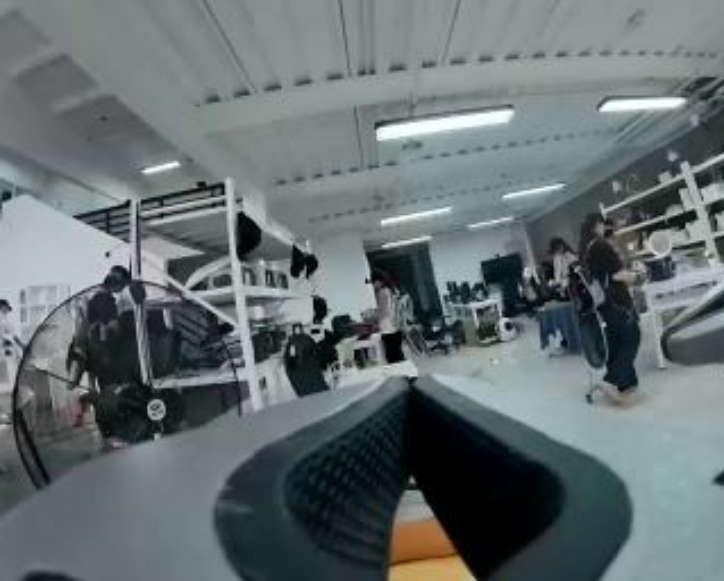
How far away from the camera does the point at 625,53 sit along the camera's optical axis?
2210 millimetres

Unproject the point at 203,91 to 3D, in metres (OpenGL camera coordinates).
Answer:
(-1.282, 1.476, -2.280)

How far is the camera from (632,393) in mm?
2508

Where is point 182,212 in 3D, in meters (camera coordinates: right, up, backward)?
(-1.010, 0.403, -1.801)

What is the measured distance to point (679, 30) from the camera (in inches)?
69.94

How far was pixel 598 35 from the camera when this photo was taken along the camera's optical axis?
1966 millimetres

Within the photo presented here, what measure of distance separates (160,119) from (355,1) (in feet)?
5.119

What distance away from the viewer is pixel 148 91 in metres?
1.840

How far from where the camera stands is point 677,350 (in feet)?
0.694

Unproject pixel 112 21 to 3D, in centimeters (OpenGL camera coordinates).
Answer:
(-146.0, 138.9, -134.1)

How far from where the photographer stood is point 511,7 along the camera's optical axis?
5.603 feet

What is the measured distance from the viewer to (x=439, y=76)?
2.353 meters

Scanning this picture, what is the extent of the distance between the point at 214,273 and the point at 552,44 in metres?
3.161

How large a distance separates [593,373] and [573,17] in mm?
3439

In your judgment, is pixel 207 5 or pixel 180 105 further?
pixel 180 105

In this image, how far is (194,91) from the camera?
7.400ft

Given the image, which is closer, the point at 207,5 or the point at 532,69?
the point at 207,5

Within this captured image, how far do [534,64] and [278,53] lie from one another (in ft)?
7.091

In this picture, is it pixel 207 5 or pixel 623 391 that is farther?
pixel 623 391

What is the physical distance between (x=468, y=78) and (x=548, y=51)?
793 millimetres

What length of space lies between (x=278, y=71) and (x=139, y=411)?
2.312m
